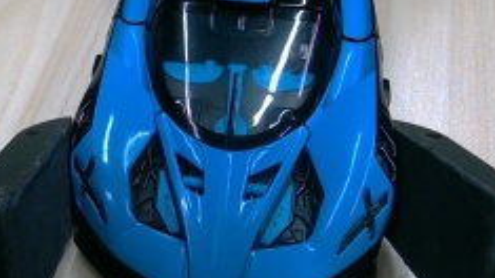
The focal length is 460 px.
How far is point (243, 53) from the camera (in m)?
0.089
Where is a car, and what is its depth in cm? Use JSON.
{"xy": [232, 150], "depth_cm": 8.2}
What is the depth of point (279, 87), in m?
0.086
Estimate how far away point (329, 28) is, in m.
0.092
